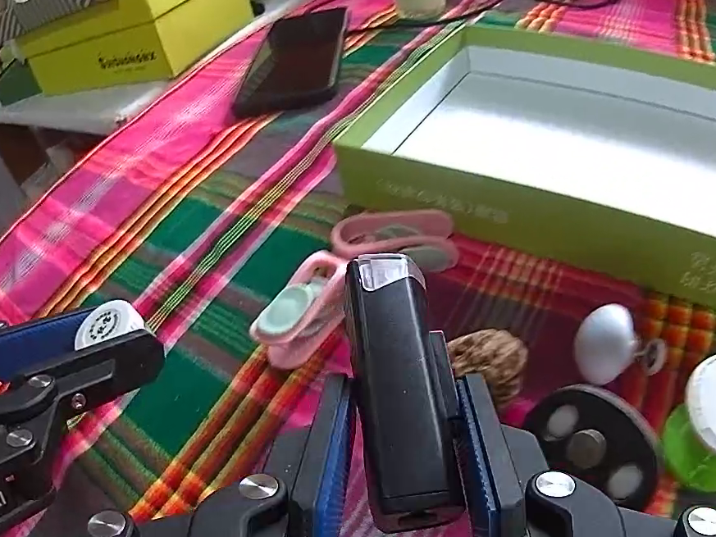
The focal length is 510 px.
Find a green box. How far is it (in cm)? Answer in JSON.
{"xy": [710, 184], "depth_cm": 21.2}
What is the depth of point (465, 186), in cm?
19.1
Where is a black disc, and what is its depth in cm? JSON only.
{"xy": [591, 436], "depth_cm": 11.8}
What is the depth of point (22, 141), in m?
0.790
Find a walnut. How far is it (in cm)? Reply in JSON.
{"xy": [495, 355], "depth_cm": 14.3}
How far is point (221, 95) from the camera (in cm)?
36.4
